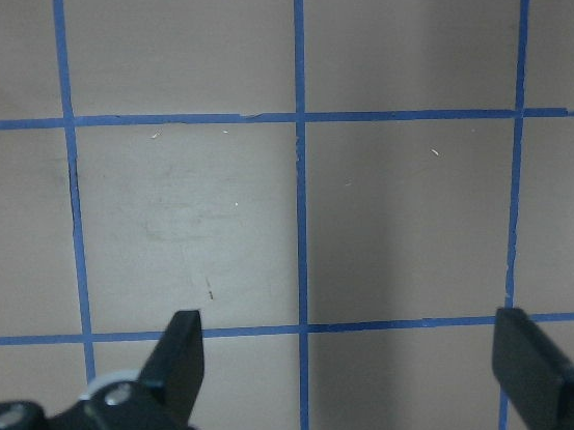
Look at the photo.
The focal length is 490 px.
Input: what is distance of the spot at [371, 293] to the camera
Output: roughly 550 millimeters
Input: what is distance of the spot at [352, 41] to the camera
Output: roughly 499 millimeters
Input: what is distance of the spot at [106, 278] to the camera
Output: roughly 542 millimeters
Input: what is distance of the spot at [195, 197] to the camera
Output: roughly 527 millimeters
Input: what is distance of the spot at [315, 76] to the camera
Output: roughly 505 millimeters
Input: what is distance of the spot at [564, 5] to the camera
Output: roughly 494 millimeters
